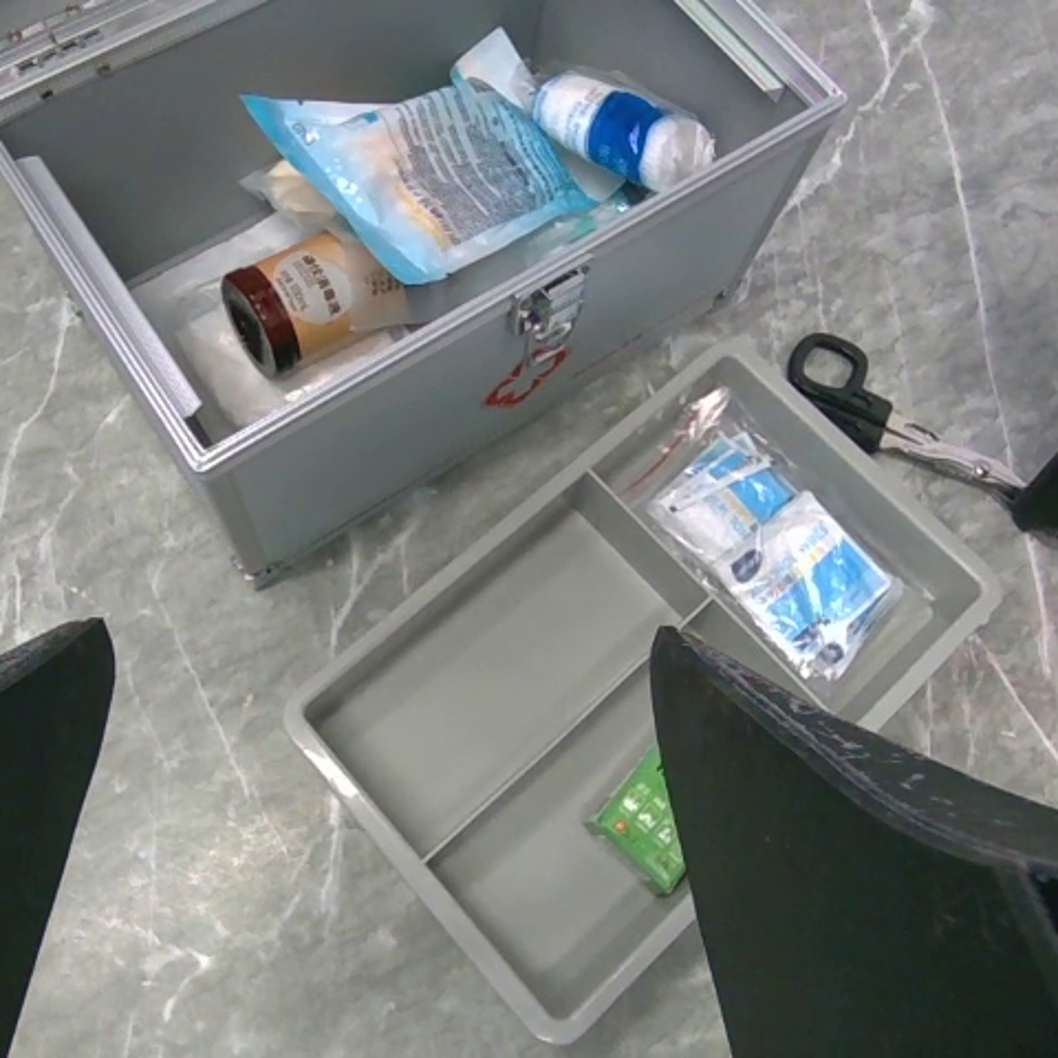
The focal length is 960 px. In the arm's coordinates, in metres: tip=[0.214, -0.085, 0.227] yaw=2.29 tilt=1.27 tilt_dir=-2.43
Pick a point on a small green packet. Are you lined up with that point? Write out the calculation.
Small green packet: pixel (629, 825)
Spot straight below the gripper: (379, 802)
Gap right in the picture ~ 0.088 m
Gap up in the picture ~ -0.008 m
Picture right, in the arm's axes = (cos(yaw), sin(yaw)) = (cos(2.29), sin(2.29)) = (-0.659, 0.752)
Picture up, in the arm's axes = (-sin(yaw), cos(yaw)) = (-0.752, -0.659)
Move = gap right * picture right + gap up * picture up = 0.088 * (-0.659, 0.752) + (-0.008) * (-0.752, -0.659) = (-0.052, 0.071) m
Goal = tip + move = (0.214, -0.085) + (-0.052, 0.071) = (0.162, -0.014) m
Length of the move = sqrt((-0.052)**2 + 0.071**2) = 0.088 m
Lined up (within 0.02 m)? 0.088 >= 0.02, so no
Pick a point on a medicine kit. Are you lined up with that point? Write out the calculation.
Medicine kit: pixel (104, 87)
Spot straight below the gripper: (379, 802)
Gap right in the picture ~ -0.103 m
Gap up in the picture ~ 0.228 m
Picture right, in the arm's axes = (cos(yaw), sin(yaw)) = (cos(2.29), sin(2.29)) = (-0.659, 0.752)
Picture up, in the arm's axes = (-sin(yaw), cos(yaw)) = (-0.752, -0.659)
Move = gap right * picture right + gap up * picture up = -0.103 * (-0.659, 0.752) + 0.228 * (-0.752, -0.659) = (-0.104, -0.228) m
Goal = tip + move = (0.214, -0.085) + (-0.104, -0.228) = (0.110, -0.313) m
Length of the move = sqrt((-0.104)**2 + (-0.228)**2) = 0.251 m
Lined up (within 0.02 m)? 0.251 >= 0.02, so no
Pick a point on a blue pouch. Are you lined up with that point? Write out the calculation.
Blue pouch: pixel (435, 166)
Spot straight below the gripper: (379, 802)
Gap right in the picture ~ 0.015 m
Gap up in the picture ~ 0.238 m
Picture right, in the arm's axes = (cos(yaw), sin(yaw)) = (cos(2.29), sin(2.29)) = (-0.659, 0.752)
Picture up, in the arm's axes = (-sin(yaw), cos(yaw)) = (-0.752, -0.659)
Move = gap right * picture right + gap up * picture up = 0.015 * (-0.659, 0.752) + 0.238 * (-0.752, -0.659) = (-0.189, -0.146) m
Goal = tip + move = (0.214, -0.085) + (-0.189, -0.146) = (0.025, -0.231) m
Length of the move = sqrt((-0.189)**2 + (-0.146)**2) = 0.239 m
Lined up (within 0.02 m)? 0.239 >= 0.02, so no
